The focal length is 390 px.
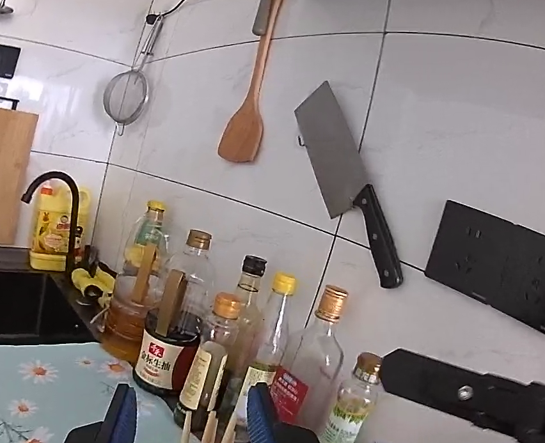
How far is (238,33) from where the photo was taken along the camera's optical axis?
2.363 ft

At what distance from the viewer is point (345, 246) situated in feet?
1.668

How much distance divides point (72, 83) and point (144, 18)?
0.297m

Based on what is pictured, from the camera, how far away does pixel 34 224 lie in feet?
3.027

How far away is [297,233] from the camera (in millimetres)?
564

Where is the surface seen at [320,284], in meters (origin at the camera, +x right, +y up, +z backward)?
(0.065, -0.083, -0.525)

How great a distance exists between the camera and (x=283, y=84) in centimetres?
62.1

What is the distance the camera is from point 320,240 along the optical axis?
21.08 inches

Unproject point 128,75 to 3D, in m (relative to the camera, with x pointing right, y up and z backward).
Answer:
(-0.350, 0.392, -0.932)

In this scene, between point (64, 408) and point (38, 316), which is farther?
point (38, 316)

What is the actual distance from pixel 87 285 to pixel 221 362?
0.503m

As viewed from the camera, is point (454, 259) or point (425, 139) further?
point (425, 139)

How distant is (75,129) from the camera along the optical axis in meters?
0.975

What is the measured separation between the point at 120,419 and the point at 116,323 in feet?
1.941

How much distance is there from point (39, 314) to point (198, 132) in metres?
0.658

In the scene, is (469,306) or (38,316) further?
(38,316)

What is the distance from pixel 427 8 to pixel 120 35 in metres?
0.857

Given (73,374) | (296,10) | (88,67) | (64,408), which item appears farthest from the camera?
(88,67)

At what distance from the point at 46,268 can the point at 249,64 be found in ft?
2.392

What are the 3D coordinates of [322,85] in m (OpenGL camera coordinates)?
(0.075, 0.193, -0.539)

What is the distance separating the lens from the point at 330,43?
1.846 ft

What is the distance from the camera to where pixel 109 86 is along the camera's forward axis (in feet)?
3.106

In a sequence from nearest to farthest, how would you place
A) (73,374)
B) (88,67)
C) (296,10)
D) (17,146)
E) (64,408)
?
(64,408), (73,374), (296,10), (17,146), (88,67)
